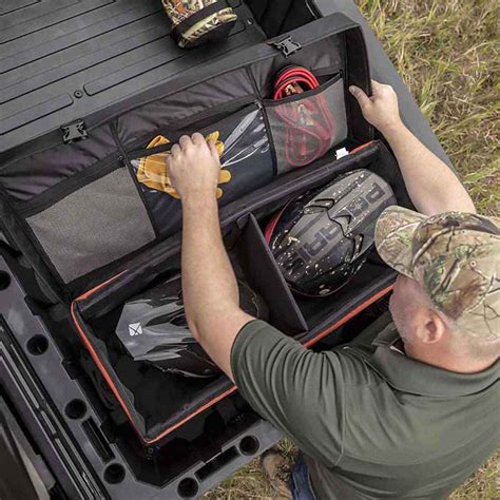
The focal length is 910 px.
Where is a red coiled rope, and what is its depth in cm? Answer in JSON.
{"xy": [303, 117], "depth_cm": 202.9}
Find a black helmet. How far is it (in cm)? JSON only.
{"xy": [171, 329], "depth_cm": 193.7}
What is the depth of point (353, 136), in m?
2.15
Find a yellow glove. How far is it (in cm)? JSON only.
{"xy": [159, 170], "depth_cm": 193.9}
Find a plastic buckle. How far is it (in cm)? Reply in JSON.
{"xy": [286, 45], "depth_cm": 196.0}
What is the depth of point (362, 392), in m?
1.64
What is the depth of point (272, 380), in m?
1.63
